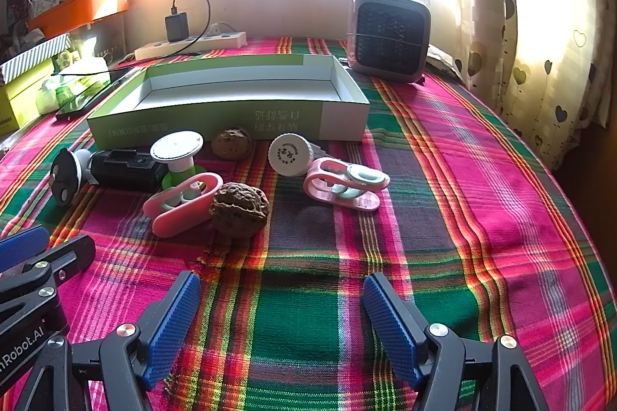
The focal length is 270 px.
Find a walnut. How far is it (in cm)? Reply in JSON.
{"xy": [239, 208], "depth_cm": 12.6}
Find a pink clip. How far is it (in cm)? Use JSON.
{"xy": [169, 220], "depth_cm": 13.4}
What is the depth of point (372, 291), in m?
0.10
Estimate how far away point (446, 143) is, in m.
0.22
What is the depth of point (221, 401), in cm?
8.4
